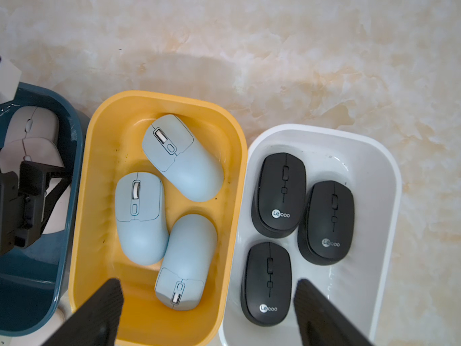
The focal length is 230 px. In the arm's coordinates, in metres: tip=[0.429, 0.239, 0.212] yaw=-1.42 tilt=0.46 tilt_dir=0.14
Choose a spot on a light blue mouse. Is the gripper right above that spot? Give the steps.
Light blue mouse: at (140, 214)
Where the gripper would land: (210, 210)
Gap right in the image ≈ -0.079 m
Gap up in the image ≈ 0.001 m
Image right, in the arm's axes = (cos(yaw), sin(yaw)) = (cos(-1.42), sin(-1.42)) = (0.150, -0.989)
Image up, in the arm's axes = (-sin(yaw), cos(yaw)) = (0.989, 0.150)
Move = gap right × image right + gap up × image up = -0.079 × (0.150, -0.989) + 0.001 × (0.989, 0.150) = (-0.011, 0.078) m
Target = tip + move = (0.429, 0.239) + (-0.011, 0.078) = (0.418, 0.317) m
Length of the move = √((-0.011)² + 0.078²) = 0.079 m
Lined up (within 0.02 m)? 0.079 ≥ 0.02, so no
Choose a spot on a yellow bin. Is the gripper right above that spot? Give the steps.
Yellow bin: at (156, 328)
Where the gripper would land: (210, 210)
Gap right in the image ≈ -0.060 m
Gap up in the image ≈ -0.118 m
Image right, in the arm's axes = (cos(yaw), sin(yaw)) = (cos(-1.42), sin(-1.42)) = (0.150, -0.989)
Image up, in the arm's axes = (-sin(yaw), cos(yaw)) = (0.989, 0.150)
Move = gap right × image right + gap up × image up = -0.060 × (0.150, -0.989) + (-0.118) × (0.989, 0.150) = (-0.126, 0.042) m
Target = tip + move = (0.429, 0.239) + (-0.126, 0.042) = (0.303, 0.281) m
Length of the move = √((-0.126)² + 0.042²) = 0.133 m
Lined up (within 0.02 m)? 0.133 ≥ 0.02, so no
